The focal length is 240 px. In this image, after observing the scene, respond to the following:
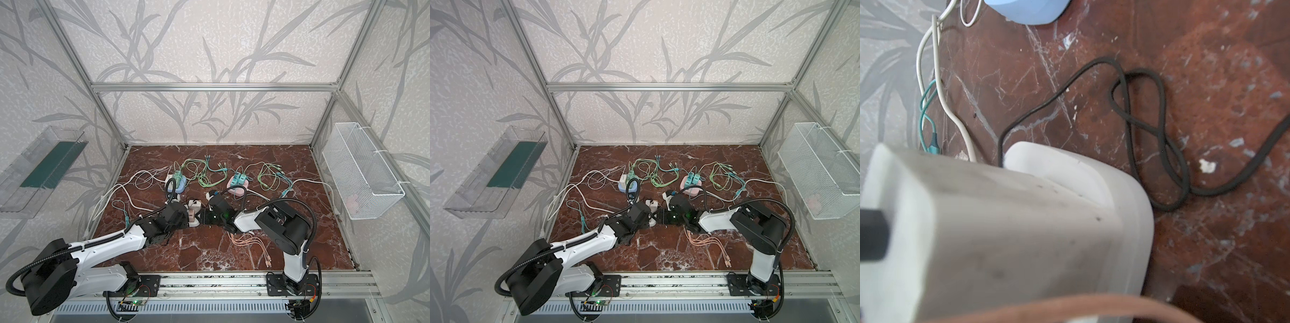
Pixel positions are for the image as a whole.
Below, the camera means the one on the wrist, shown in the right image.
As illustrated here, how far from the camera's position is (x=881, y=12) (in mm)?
465

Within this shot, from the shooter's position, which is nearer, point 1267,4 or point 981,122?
point 1267,4

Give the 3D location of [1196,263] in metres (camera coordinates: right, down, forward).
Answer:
(0.047, 0.037, 0.086)

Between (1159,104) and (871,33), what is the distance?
551mm

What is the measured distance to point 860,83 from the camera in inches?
18.39

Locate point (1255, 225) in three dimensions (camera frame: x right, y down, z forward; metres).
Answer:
(0.061, 0.020, 0.074)

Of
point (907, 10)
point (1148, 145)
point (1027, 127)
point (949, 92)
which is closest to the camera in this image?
point (1148, 145)

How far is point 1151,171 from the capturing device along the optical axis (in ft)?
0.349

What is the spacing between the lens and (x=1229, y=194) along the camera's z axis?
0.081 m

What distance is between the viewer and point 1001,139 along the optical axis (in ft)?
0.731

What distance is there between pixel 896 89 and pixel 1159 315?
0.578 meters

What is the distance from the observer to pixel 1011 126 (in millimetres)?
211

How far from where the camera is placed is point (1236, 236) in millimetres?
77

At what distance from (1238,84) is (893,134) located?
1.919 feet

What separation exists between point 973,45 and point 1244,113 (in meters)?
0.316

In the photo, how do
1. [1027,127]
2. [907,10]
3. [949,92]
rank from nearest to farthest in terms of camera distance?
[1027,127]
[949,92]
[907,10]

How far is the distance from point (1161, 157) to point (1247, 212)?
0.126 feet

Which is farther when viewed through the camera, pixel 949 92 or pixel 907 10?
pixel 907 10

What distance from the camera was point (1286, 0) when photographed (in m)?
0.077

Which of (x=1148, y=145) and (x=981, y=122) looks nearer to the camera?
(x=1148, y=145)

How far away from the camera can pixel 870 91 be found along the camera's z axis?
0.476 meters

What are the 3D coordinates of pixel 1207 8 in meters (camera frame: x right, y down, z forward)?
(0.056, -0.060, 0.098)

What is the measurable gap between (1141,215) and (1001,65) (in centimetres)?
20.9
